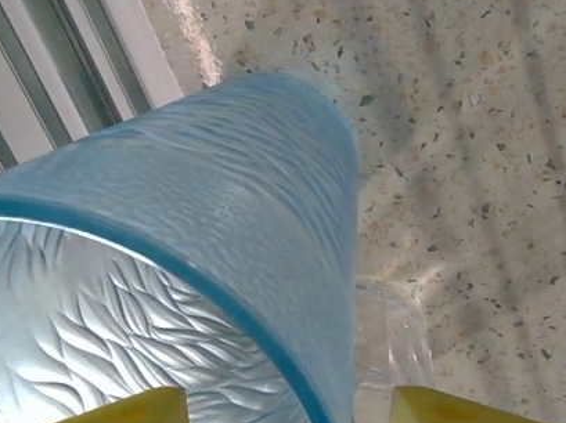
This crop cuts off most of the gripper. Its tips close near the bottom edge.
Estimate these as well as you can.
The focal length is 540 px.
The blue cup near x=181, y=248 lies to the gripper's left.
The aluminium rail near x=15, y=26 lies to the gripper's left.
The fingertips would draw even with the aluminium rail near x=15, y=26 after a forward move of 5.7 inches.
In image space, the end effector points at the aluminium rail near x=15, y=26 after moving up.
